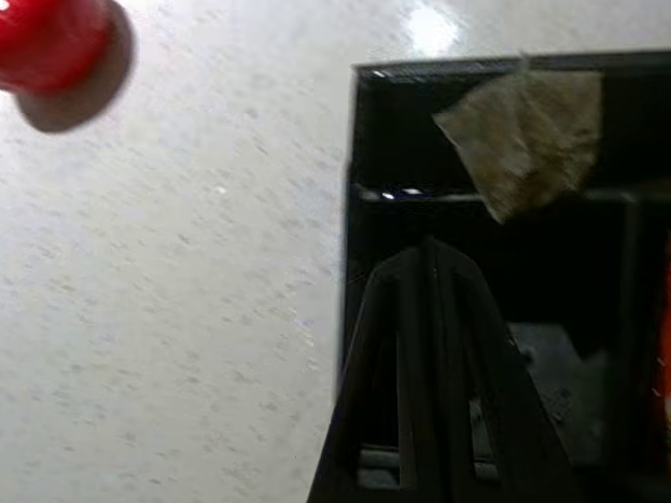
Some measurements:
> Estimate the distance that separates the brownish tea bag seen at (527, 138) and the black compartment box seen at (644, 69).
3.7 cm
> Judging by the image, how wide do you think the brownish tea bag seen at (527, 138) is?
4.0 cm
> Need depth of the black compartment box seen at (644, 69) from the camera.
18.3 cm
